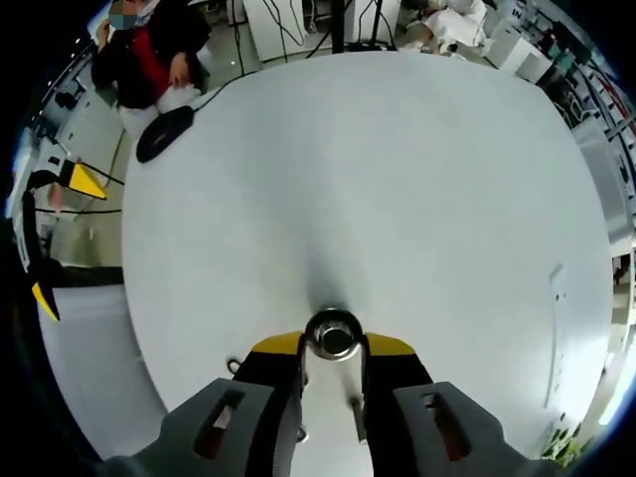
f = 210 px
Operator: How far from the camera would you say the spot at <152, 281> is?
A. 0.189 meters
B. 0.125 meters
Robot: A. 0.189 meters
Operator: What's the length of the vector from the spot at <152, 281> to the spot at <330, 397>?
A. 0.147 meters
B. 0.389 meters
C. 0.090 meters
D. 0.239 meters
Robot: D. 0.239 meters
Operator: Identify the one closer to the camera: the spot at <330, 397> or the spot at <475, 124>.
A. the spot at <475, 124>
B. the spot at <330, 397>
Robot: B. the spot at <330, 397>
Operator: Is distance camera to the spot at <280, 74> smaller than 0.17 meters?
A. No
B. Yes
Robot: A. No
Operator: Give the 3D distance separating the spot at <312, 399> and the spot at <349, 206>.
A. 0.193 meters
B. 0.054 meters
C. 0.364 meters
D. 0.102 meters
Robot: A. 0.193 meters
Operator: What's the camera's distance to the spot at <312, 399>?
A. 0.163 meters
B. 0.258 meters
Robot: A. 0.163 meters
